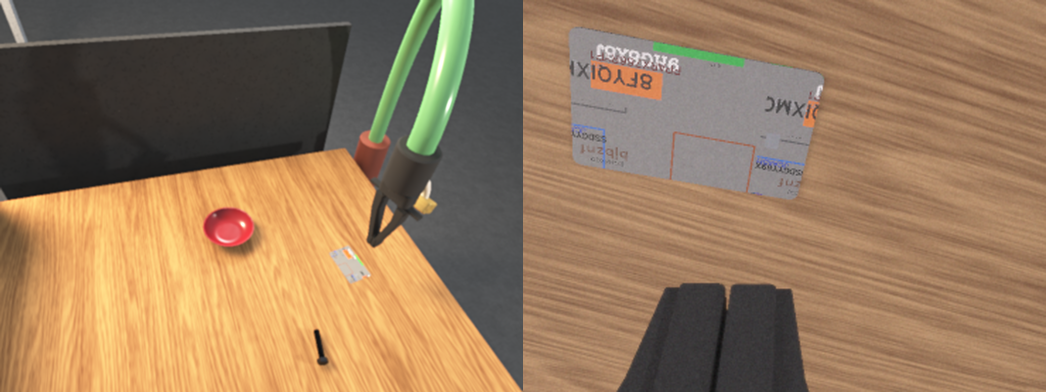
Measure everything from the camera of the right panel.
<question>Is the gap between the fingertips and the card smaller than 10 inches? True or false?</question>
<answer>true</answer>
